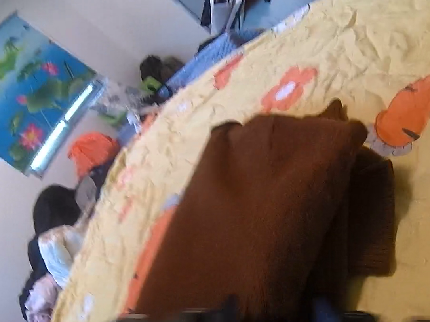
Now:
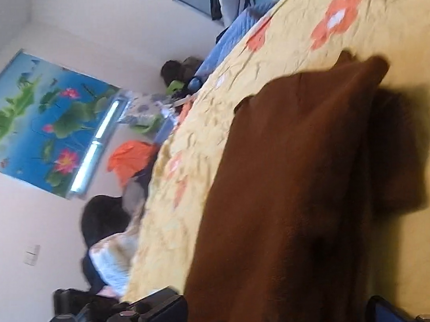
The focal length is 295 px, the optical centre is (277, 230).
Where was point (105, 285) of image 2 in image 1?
[47, 272]
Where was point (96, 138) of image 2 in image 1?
[64, 118]
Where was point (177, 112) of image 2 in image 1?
[140, 121]
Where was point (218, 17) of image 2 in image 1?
[207, 24]
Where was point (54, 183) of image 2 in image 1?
[16, 156]
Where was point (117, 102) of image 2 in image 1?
[91, 86]
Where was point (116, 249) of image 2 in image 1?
[62, 242]
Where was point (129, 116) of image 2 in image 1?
[100, 103]
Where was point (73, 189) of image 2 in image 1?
[33, 166]
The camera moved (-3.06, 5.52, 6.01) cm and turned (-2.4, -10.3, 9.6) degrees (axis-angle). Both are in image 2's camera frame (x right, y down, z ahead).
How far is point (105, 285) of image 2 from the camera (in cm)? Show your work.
Same point in image 1: (47, 272)
Lens distortion: too large to triangulate
Depth by eye ≈ 104.7 cm
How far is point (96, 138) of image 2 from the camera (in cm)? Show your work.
Same point in image 1: (64, 118)
Lens distortion: too large to triangulate
Depth by eye ≈ 217.9 cm
